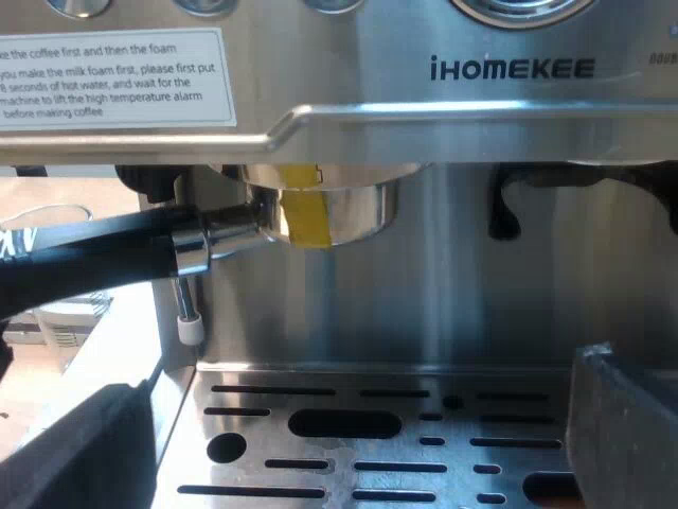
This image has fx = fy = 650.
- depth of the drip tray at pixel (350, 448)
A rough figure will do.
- 12 in
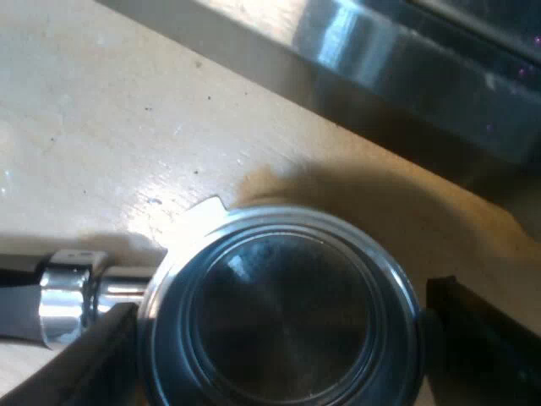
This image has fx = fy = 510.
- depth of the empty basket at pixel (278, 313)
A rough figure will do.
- 5 in
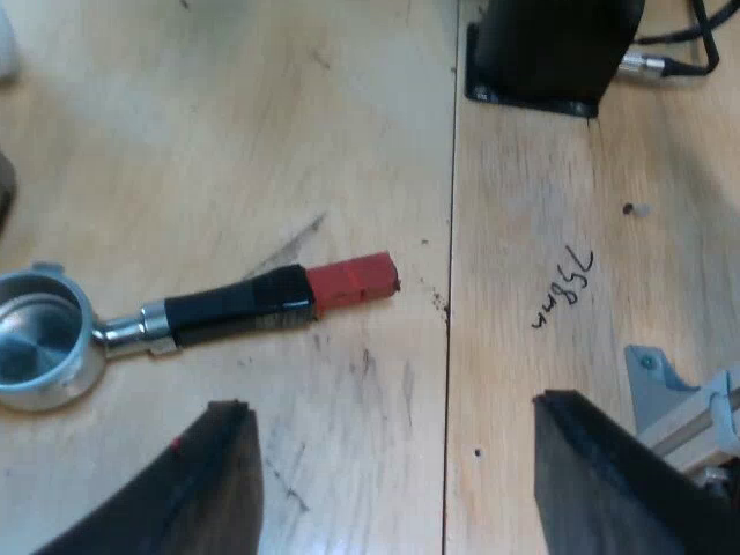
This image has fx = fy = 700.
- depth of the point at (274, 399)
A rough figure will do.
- 14 in
